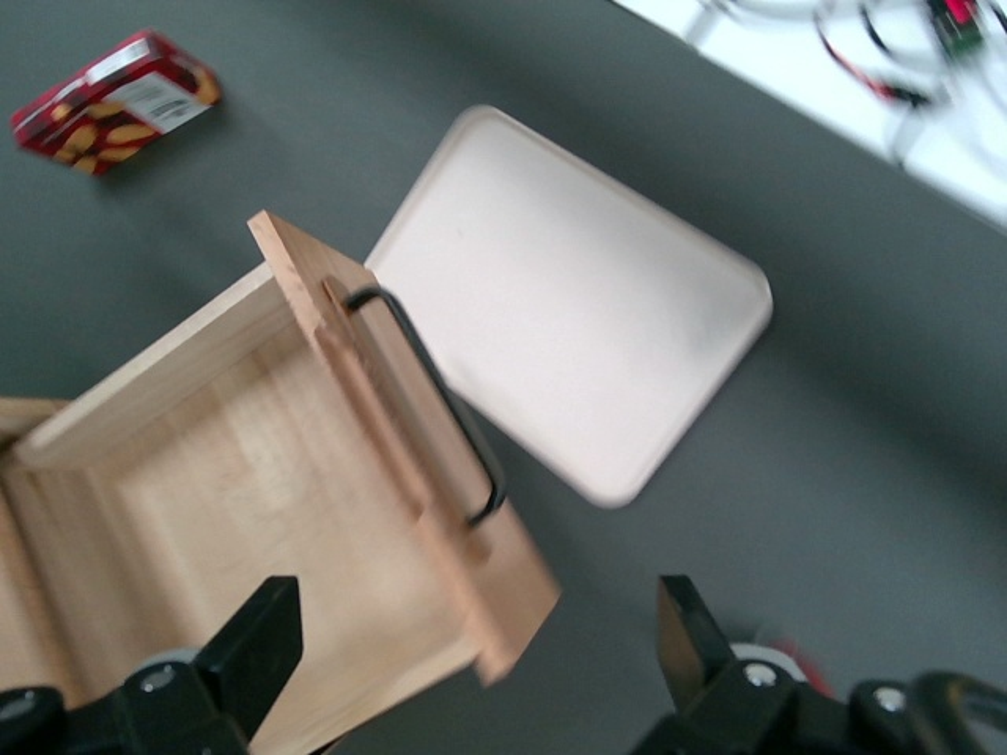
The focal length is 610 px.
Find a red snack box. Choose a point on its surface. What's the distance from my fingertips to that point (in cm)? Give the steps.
Where the fingertips would meet: at (472, 586), depth ≈ 15.5 cm
Red snack box: at (142, 90), depth ≈ 66.9 cm
Forward = object depth − fingertip depth = 66.9 − 15.5 = 51.4 cm
Right of the fingertips ≈ -40.1 cm
Down from the fingertips ≈ -37.5 cm
Distance = √(forward² + right² + down²) = √(51.4² + (-40.1)² + (-37.5)²) = 75.2 cm
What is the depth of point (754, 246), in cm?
57.4
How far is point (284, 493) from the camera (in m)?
0.422
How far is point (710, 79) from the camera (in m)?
0.591
